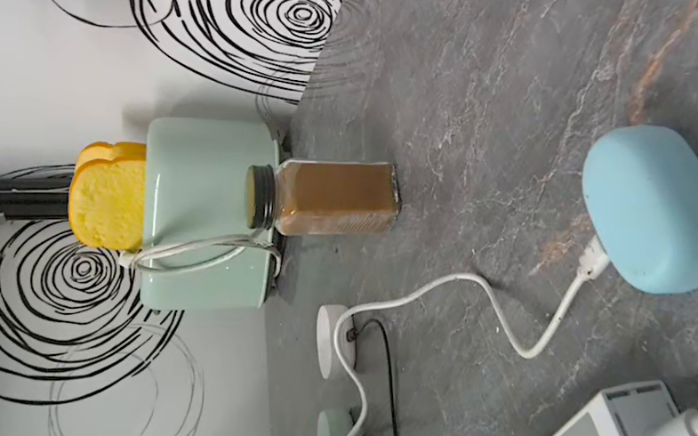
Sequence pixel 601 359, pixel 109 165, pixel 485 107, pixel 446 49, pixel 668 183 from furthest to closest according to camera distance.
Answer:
pixel 109 165, pixel 446 49, pixel 485 107, pixel 601 359, pixel 668 183

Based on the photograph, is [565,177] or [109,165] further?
[109,165]

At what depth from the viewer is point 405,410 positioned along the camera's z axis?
1.374ft

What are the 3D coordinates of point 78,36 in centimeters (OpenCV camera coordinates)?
(-29.9, -19.9, 74.9)

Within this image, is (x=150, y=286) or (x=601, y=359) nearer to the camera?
(x=601, y=359)

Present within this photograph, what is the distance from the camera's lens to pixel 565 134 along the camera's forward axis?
29.2 centimetres

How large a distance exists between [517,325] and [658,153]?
134 mm

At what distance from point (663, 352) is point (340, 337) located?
13.87 inches

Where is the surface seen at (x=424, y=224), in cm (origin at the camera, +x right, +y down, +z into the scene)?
(5.7, 0.3, 42.9)

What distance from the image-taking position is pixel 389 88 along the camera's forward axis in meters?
0.536

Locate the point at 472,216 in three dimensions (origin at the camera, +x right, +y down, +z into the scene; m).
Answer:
(0.080, -0.001, 0.368)

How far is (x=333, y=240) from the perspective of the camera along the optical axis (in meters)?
0.609

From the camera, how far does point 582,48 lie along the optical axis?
287 mm

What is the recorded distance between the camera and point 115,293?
3.237 feet

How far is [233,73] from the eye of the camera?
0.802 m

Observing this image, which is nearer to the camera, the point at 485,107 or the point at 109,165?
the point at 485,107

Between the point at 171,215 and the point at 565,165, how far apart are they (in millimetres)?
600

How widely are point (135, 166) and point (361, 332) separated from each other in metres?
0.433

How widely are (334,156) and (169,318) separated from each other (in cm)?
47.2

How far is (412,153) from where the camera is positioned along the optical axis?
0.467 meters

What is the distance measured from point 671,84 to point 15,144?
3.057ft

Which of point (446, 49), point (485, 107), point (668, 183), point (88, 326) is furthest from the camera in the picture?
point (88, 326)

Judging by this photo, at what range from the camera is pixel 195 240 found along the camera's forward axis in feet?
2.665
